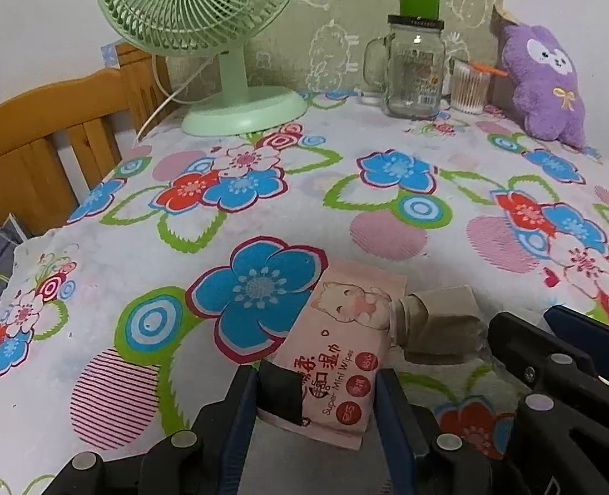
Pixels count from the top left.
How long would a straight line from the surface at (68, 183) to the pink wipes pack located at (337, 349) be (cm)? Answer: about 76.1 centimetres
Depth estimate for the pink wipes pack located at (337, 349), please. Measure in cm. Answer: about 12.2 centimetres
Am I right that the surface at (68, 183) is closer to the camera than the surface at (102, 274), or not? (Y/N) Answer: N
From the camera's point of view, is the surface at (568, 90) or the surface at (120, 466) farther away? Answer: the surface at (568, 90)
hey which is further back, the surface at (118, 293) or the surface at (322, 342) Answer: the surface at (118, 293)
